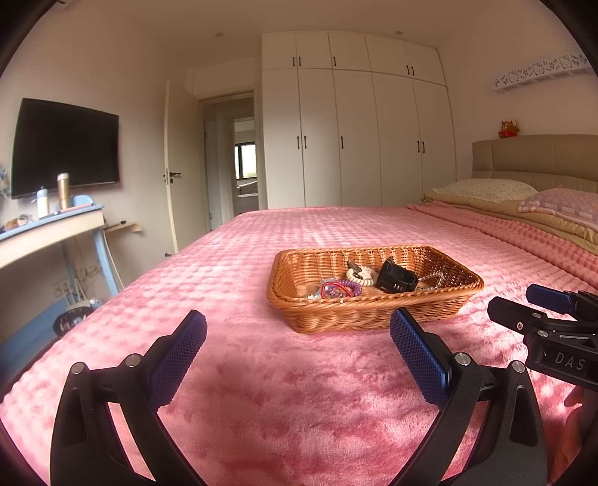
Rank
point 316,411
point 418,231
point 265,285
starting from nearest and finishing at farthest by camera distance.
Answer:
point 316,411
point 265,285
point 418,231

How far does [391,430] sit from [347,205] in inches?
85.39

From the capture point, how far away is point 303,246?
0.624 meters

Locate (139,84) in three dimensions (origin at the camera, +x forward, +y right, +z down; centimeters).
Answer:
(127.7, -141.2, -144.4)

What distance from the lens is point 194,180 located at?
2.508 meters

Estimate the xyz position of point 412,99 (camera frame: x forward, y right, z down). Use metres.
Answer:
(1.844, 1.208, -1.567)

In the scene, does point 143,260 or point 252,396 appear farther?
point 143,260

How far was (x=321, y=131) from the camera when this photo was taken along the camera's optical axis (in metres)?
1.982

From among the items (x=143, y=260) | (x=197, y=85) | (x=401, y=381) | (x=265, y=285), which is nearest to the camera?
(x=401, y=381)

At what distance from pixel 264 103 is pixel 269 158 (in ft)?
1.896

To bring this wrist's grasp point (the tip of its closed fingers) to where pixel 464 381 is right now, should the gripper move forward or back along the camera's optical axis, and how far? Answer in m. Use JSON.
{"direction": "back", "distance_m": 0.083}

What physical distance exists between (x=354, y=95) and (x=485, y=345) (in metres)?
2.354

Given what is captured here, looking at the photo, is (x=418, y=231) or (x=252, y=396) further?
(x=418, y=231)

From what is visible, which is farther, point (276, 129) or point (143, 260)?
point (276, 129)

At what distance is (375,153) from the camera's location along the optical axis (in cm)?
203.4

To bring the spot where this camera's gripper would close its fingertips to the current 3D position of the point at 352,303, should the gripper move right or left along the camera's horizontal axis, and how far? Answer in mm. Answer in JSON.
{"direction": "right", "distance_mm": 54}

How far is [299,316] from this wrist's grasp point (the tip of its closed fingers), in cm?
11.9

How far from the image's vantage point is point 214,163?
143.30 inches

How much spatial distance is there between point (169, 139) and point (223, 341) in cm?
230.9

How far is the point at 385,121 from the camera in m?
1.937

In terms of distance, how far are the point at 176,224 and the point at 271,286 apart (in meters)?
2.235

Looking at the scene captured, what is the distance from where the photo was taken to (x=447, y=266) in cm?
31.7

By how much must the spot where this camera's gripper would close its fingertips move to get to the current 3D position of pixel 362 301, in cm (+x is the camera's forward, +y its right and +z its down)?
(9.4, 6.5, 2.0)

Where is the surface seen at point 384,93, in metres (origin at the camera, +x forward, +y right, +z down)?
(1.847, 0.871, -1.571)

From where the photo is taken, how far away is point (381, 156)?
204.3cm

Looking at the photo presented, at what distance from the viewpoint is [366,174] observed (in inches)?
82.52

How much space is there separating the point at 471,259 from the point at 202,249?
2.473ft
